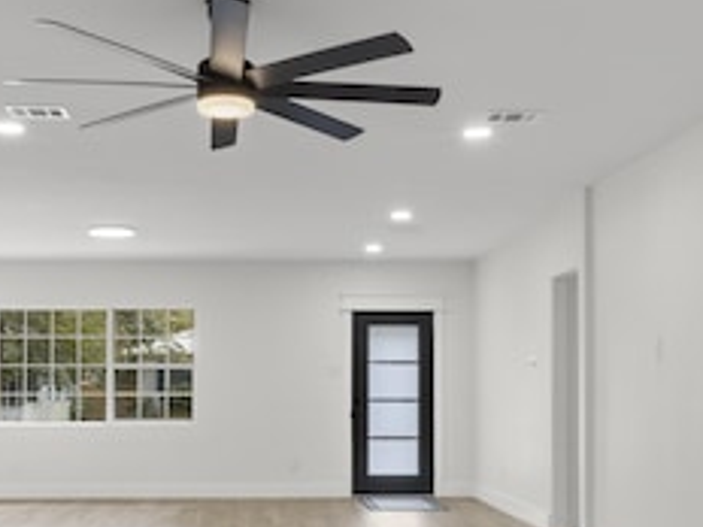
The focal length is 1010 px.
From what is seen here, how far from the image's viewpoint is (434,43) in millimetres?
4120

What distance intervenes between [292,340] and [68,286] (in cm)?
234

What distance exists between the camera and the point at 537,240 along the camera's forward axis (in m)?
8.25

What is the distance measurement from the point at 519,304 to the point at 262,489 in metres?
3.32

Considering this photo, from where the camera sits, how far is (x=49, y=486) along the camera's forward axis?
9795 mm

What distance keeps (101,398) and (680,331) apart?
6.44 meters

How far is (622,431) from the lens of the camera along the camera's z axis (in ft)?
20.1

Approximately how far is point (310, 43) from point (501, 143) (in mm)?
1929

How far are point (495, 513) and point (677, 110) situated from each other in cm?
485

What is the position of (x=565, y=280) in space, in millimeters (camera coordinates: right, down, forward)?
(1611, 152, 7811)

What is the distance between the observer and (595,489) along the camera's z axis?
6548 millimetres

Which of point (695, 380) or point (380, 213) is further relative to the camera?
point (380, 213)

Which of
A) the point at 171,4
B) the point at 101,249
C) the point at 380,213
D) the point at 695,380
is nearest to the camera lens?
the point at 171,4

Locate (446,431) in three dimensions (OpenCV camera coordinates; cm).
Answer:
(98, 176, 1041)

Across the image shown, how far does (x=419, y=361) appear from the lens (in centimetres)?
1052

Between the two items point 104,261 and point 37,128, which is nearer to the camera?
point 37,128

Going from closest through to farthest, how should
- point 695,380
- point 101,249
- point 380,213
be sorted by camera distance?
point 695,380 < point 380,213 < point 101,249

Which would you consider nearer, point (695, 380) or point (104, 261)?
point (695, 380)

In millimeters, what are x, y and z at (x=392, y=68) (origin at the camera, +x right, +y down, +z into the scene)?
(163, -803, 4388)

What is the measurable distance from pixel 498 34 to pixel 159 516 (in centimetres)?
596

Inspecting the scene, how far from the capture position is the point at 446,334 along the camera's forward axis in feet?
34.3

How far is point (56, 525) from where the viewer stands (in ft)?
26.0

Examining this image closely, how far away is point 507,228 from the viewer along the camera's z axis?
27.9ft
